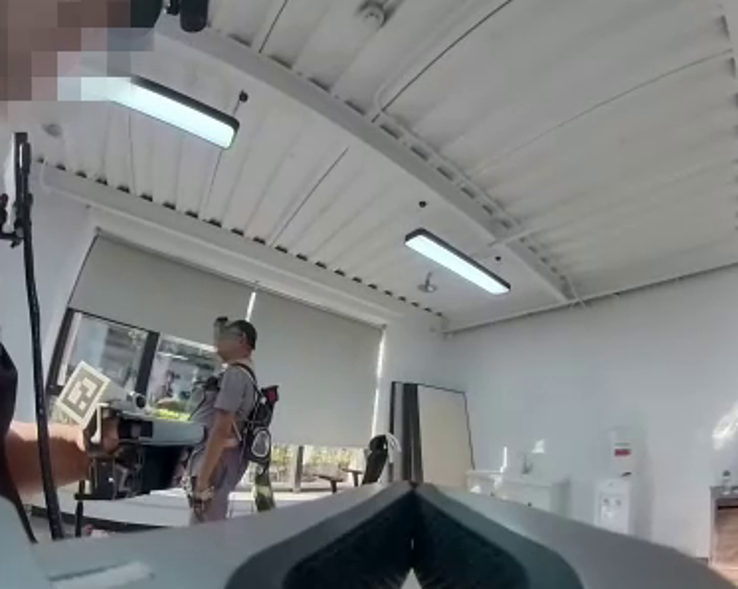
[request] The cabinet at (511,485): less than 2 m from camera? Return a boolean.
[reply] false
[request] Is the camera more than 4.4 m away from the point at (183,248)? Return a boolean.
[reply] false
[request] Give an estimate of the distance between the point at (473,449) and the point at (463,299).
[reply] 2.10 m
